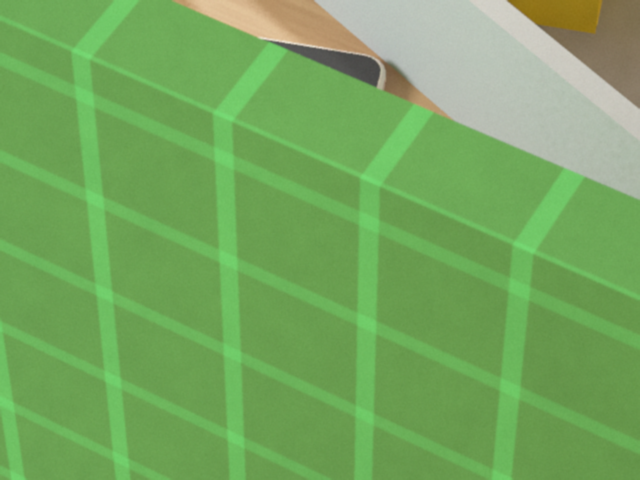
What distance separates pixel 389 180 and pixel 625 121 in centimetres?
56.0

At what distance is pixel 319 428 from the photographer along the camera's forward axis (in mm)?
558

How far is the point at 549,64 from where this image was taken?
105.7 cm

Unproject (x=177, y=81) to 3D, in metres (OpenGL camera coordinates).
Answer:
(-0.026, 0.029, -0.504)

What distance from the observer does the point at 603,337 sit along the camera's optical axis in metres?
0.486

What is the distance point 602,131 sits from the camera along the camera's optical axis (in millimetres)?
1051

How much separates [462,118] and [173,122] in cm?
63.1

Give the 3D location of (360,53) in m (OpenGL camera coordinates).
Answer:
(0.017, 0.078, -1.161)

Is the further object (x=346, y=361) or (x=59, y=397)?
(x=59, y=397)

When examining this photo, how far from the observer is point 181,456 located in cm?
59.6

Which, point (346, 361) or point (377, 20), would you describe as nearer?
point (346, 361)

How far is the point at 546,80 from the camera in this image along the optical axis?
41.86 inches

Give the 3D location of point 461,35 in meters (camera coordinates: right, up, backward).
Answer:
(0.056, 0.081, -1.097)

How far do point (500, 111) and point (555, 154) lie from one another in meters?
0.032

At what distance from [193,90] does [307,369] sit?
70mm

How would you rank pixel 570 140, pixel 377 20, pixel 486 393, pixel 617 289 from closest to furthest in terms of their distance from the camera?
pixel 617 289 < pixel 486 393 < pixel 570 140 < pixel 377 20

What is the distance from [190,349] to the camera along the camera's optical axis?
0.562 m

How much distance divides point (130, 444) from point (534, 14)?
0.590 meters

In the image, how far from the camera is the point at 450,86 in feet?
3.693

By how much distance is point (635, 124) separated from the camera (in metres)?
1.038

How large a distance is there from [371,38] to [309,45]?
0.086 feet

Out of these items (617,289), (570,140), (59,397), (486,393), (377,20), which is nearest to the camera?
(617,289)
